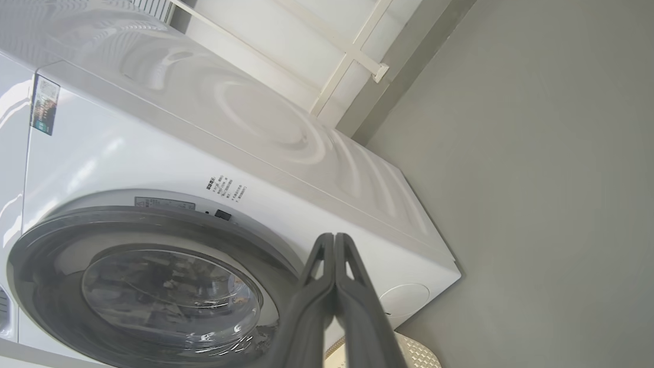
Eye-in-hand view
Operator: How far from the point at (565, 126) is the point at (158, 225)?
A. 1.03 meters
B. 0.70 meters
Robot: B
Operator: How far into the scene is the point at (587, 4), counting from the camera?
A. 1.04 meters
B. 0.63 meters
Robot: B
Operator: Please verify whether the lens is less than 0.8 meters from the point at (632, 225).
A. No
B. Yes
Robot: B
